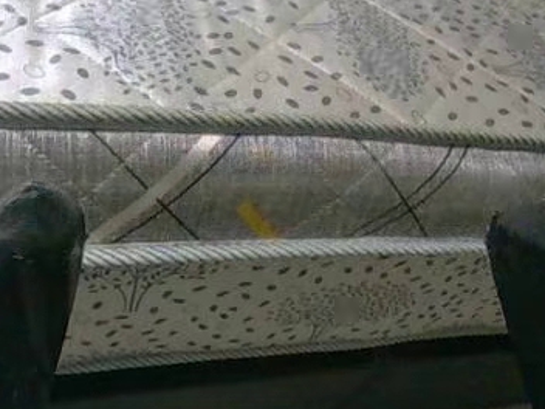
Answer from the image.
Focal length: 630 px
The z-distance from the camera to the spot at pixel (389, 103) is 38.3 centimeters.
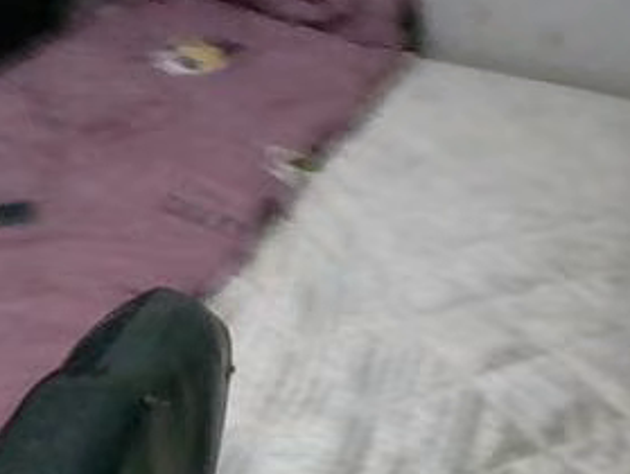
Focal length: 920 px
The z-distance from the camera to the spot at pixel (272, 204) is 95.7 centimeters.
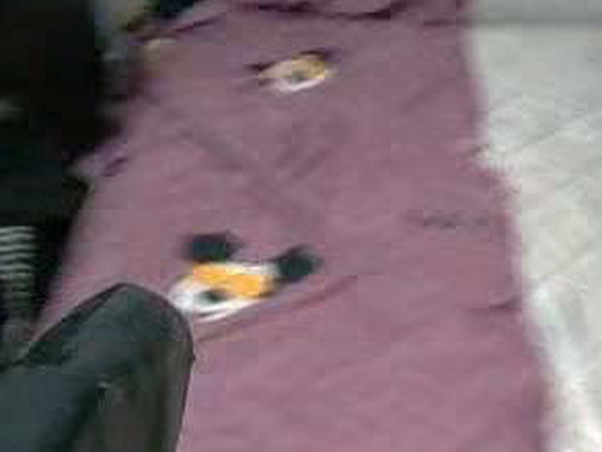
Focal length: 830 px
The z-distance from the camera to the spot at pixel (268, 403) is 64.0 centimeters.
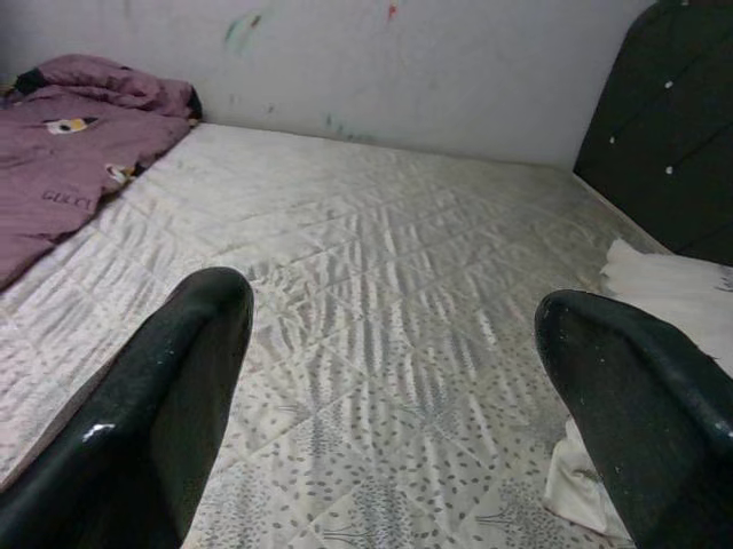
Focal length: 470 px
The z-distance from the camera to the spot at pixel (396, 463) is 52.1 centimeters.
